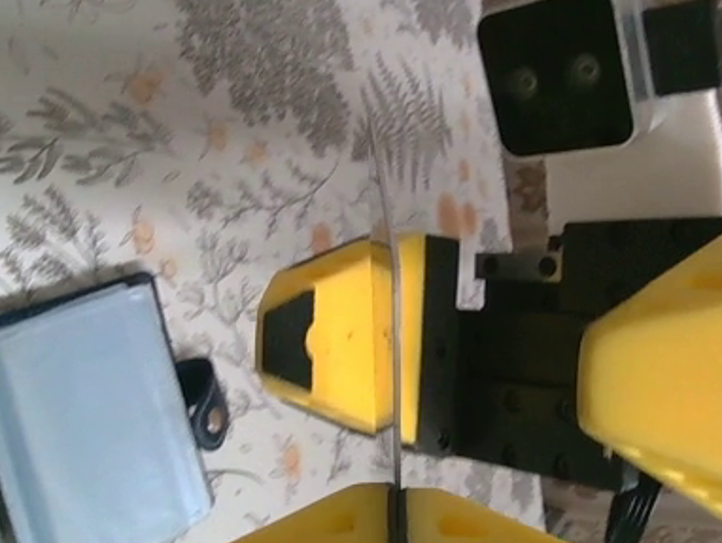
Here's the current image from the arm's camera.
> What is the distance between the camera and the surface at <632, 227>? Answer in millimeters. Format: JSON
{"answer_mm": 183}
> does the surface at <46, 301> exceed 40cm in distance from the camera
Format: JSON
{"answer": false}
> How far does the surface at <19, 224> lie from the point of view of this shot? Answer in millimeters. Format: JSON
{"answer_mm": 258}
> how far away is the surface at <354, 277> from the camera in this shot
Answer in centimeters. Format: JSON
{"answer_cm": 17.9}
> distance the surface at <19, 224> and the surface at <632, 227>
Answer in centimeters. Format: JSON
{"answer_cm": 20.1}
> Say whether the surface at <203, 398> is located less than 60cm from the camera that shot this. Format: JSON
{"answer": true}
